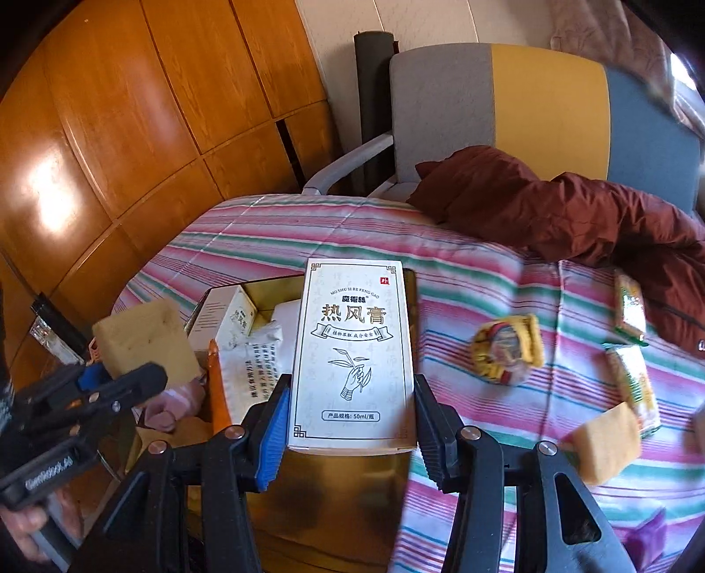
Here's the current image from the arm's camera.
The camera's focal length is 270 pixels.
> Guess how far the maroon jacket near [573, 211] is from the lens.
20.8 centimetres
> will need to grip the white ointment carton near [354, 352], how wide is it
5.0 centimetres
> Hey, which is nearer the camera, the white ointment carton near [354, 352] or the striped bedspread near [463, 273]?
The white ointment carton
